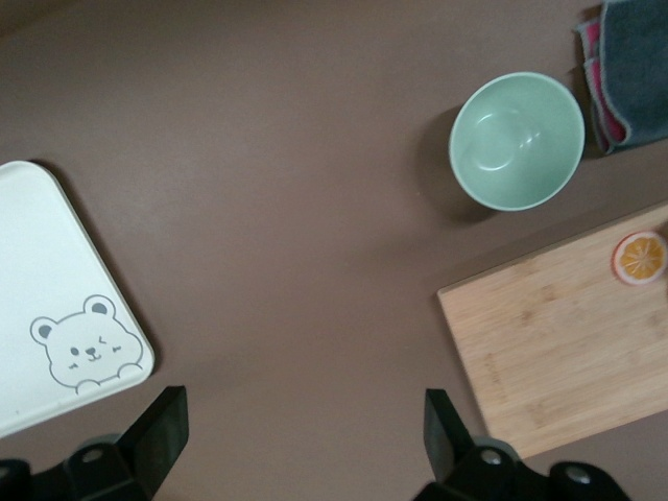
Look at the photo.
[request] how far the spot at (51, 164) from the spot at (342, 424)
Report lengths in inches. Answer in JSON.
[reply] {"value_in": 17.0}
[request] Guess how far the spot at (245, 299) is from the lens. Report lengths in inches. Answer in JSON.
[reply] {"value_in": 17.7}
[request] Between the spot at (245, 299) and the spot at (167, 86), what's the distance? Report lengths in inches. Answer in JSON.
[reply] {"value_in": 9.2}
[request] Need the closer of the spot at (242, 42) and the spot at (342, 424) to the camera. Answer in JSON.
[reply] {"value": "spot at (242, 42)"}
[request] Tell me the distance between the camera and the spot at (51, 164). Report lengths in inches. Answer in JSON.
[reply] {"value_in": 16.5}
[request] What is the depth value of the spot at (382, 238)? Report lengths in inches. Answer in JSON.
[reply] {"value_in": 17.0}
